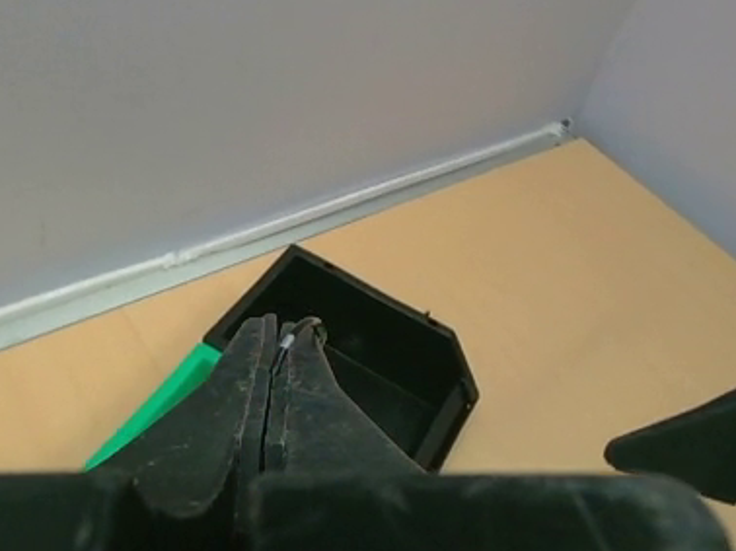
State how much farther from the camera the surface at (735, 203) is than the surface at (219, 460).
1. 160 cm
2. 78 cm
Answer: 2. 78 cm
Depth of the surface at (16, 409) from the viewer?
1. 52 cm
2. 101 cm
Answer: 1. 52 cm
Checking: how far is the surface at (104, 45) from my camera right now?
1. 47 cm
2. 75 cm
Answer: 1. 47 cm
